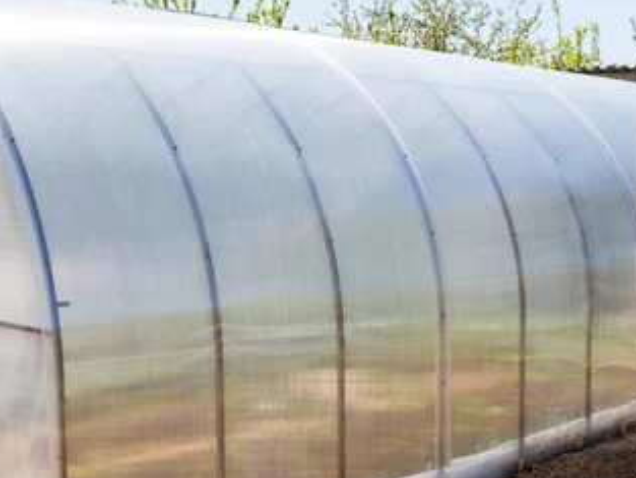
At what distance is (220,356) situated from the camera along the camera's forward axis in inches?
221

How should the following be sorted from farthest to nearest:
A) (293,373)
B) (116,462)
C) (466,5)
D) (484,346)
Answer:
(466,5), (484,346), (293,373), (116,462)

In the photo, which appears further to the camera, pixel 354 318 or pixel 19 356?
pixel 354 318

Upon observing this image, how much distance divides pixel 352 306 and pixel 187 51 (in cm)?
184

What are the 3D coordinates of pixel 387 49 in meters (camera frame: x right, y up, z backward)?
(0.53, 1.47, -8.69)

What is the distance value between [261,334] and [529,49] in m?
28.6

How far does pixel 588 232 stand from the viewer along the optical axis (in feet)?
28.0

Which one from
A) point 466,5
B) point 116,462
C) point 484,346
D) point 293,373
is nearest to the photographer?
point 116,462

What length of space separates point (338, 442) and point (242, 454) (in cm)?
75

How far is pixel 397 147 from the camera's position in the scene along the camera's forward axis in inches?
287

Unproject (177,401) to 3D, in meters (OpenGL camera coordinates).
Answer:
(-0.70, -0.81, -5.41)

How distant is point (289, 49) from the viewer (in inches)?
297

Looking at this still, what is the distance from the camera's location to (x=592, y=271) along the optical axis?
844 cm

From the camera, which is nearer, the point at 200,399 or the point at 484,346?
the point at 200,399

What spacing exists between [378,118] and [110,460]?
3.24 meters

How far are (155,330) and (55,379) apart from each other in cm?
63

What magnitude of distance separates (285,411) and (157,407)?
0.92 m

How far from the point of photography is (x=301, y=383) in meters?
6.07

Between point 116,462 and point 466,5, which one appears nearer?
point 116,462

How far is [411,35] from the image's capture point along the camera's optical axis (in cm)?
3184

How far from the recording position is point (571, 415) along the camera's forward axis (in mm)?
8231

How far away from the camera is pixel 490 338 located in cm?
737

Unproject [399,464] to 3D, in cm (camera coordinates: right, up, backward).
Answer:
(50, -138, -673)
